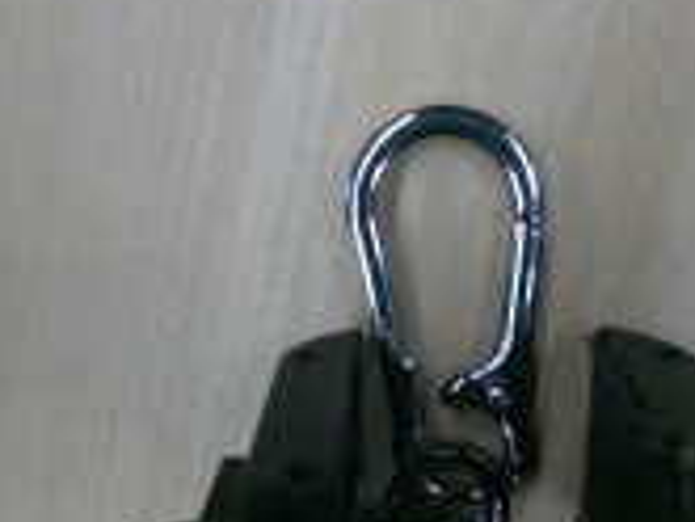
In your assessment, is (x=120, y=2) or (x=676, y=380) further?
(x=120, y=2)

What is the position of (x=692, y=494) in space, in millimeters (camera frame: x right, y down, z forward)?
(26, 18, 66)

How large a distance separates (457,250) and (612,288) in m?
0.019

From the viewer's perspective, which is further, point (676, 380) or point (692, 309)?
point (692, 309)

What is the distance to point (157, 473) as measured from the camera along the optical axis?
4.75 inches

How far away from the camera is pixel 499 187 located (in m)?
0.107

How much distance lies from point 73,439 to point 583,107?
7.7 centimetres

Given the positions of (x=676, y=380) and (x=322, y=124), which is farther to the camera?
(x=322, y=124)

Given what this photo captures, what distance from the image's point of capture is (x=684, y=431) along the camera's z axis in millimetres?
72

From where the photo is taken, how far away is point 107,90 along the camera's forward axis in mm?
115

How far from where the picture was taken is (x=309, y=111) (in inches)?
4.34

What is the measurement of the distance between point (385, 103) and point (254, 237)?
23mm

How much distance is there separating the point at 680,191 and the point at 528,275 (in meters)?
0.020

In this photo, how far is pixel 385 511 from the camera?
0.093 metres

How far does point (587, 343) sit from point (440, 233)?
22 mm

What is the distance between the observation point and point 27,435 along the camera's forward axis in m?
0.123

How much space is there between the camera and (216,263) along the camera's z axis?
115 mm

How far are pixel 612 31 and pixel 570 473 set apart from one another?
0.049 m

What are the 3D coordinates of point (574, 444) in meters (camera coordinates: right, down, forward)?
(0.025, 0.020, 0.096)

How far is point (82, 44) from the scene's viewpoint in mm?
114

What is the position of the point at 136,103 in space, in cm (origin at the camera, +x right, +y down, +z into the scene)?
(-2.5, -1.9, 11.4)
